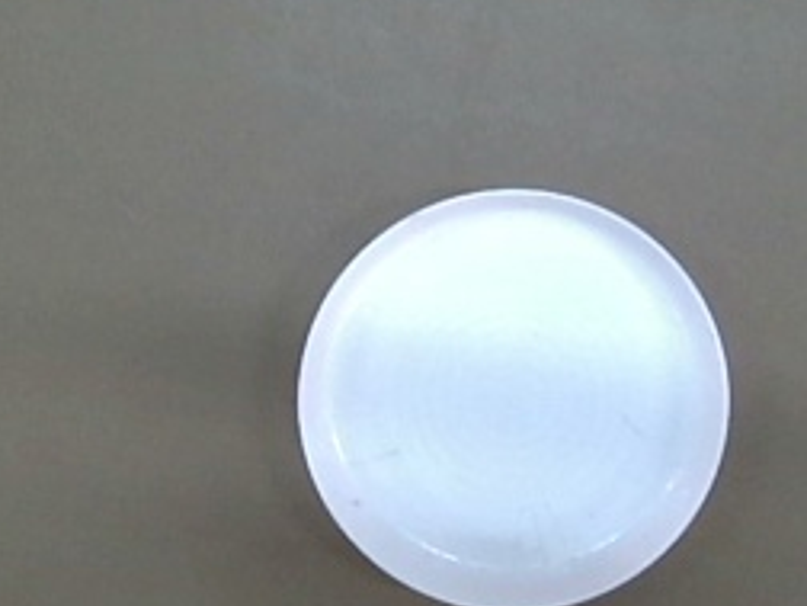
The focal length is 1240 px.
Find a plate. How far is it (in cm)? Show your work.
Pixel: (513, 389)
Endpoints: (299, 400), (728, 400)
Size in pixels = 728 − 299 = 429 px
Physical size ≈ 18.4 cm
Distance from the camera = focal length × physical size ÷ size in pixels = 1240 × 18.4 ÷ 429 = 53.2 cm
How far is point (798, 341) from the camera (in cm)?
54.1
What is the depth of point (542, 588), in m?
0.549
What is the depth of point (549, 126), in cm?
53.5
